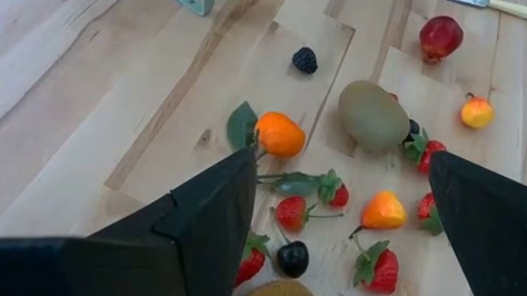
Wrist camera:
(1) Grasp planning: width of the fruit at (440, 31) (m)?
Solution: 0.047 metres
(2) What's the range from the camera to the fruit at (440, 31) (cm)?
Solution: 40.3 centimetres
